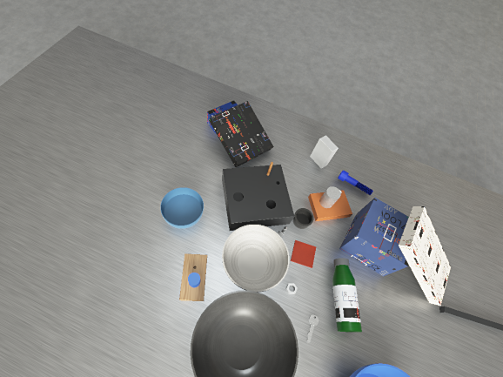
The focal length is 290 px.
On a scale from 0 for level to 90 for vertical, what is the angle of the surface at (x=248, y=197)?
about 1 deg
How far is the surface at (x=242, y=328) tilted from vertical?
about 89 deg
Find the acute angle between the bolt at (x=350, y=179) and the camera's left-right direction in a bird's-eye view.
about 34 deg
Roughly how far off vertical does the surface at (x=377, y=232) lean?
about 90 deg
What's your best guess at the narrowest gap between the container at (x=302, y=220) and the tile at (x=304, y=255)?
about 3.0 cm
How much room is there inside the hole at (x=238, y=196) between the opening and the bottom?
about 0.8 cm
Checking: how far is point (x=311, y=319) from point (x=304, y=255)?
about 12.6 cm
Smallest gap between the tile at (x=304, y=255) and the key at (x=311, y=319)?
about 9.2 cm
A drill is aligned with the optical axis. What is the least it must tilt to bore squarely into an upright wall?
about 60 deg
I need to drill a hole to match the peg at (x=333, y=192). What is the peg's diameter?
about 3.1 cm
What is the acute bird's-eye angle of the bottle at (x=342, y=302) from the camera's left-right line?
about 88 deg
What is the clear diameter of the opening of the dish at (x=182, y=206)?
about 8.8 cm
